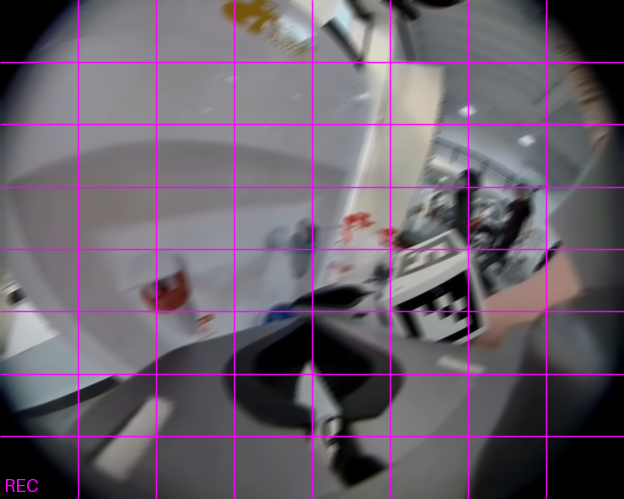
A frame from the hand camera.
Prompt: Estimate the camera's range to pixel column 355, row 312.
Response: In this image, the depth of pixel column 355, row 312 is roughly 0.126 m.

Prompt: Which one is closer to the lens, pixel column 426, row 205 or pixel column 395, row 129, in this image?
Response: For pixel column 426, row 205 versus pixel column 395, row 129, closer to the camera is pixel column 395, row 129.

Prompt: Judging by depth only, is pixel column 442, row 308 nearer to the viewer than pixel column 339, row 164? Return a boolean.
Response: true

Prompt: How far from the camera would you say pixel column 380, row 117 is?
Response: Along the camera's viewing axis, pixel column 380, row 117 is 0.852 m out.

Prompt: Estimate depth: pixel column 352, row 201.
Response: The range from the camera to pixel column 352, row 201 is 1.212 m.

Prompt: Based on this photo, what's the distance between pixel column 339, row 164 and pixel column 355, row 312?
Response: The segment joining pixel column 339, row 164 and pixel column 355, row 312 has a length of 0.153 m.

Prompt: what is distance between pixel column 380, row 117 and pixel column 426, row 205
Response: As the crow flies, pixel column 380, row 117 to pixel column 426, row 205 is 5.301 m.

